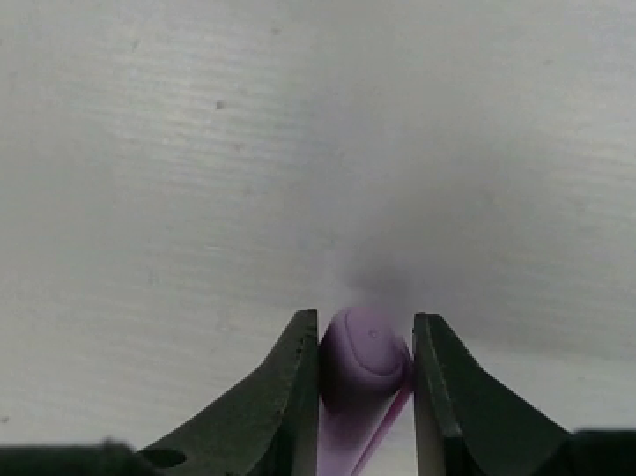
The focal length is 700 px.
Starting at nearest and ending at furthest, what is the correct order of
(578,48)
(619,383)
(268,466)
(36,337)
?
(268,466) → (578,48) → (619,383) → (36,337)

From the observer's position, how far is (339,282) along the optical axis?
0.169m

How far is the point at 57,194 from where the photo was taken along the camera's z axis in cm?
17.1

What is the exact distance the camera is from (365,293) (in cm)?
16.9

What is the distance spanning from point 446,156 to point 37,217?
100 millimetres

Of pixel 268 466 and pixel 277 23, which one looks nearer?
pixel 268 466

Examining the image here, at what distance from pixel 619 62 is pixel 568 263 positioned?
4.7 centimetres

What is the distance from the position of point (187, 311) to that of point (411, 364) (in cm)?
6.2

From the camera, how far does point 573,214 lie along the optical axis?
151 mm

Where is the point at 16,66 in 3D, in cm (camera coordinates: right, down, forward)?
(-6.7, -3.8, 15.9)

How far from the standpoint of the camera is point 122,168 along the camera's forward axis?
0.165 meters

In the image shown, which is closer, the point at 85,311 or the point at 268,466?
the point at 268,466

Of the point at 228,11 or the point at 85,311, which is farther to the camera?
the point at 85,311

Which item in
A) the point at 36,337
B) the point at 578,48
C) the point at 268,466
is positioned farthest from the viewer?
the point at 36,337

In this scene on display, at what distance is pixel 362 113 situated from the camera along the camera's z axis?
0.492 feet

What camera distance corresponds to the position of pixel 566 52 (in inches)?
5.39

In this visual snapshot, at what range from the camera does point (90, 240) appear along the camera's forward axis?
0.175 m

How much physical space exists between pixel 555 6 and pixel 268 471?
105 millimetres

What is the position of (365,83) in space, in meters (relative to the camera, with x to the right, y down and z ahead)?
(0.010, -0.033, 0.147)

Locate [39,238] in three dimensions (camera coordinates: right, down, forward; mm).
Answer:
(-69, 0, 177)

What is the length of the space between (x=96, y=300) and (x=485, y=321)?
9.9 cm

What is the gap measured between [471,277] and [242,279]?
56mm

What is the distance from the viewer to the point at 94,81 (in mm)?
157
